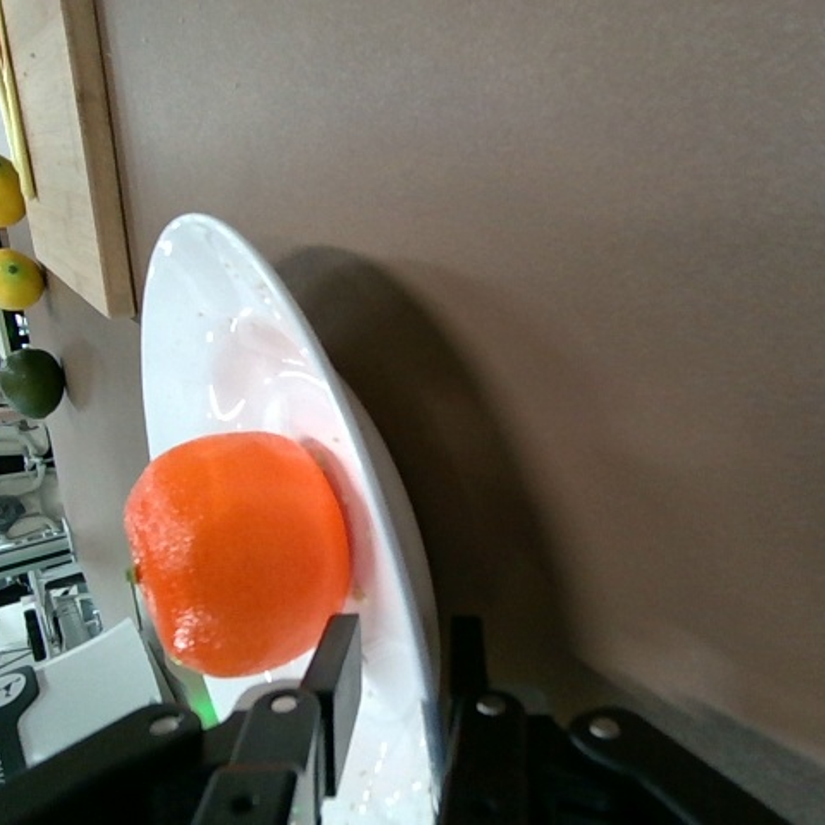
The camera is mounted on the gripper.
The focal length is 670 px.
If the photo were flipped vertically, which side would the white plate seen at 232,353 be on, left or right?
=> left
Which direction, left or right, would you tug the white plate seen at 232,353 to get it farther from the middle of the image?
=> left
